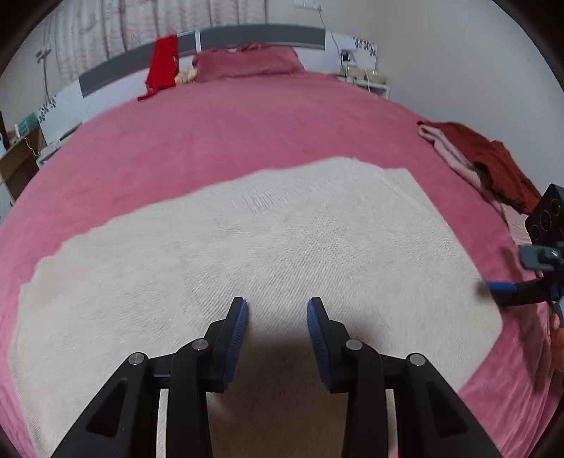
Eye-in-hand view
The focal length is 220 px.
- What is the direct line distance between the surface at (124, 337) and the surface at (134, 307), in inches? Tell me briefly.
- Roughly 1 in in a straight line.
- If you measured from the camera, how much farther would the surface at (256, 106) be than the surface at (270, 353), in inches? Tell me briefly.
- Something like 12 in.
- How far is the surface at (214, 175) away from the surface at (415, 256), in inches? Tell me briefly.
- I'd say 8 in.
- How far does the surface at (214, 175) lie from the point of view of this shot, in inches? Tell me briefly.
- Roughly 9 in from the viewpoint.
- i need the depth for the surface at (134, 307)
(Unit: inches) Tell me briefly.
- It's about 5 in away.
- The surface at (124, 337) — depth, in inches? Tell me briefly.
- The depth is 4 in.
- What's the z-distance of the surface at (415, 256) from the camera, in inches? Tell me briefly.
- It's roughly 6 in from the lens.
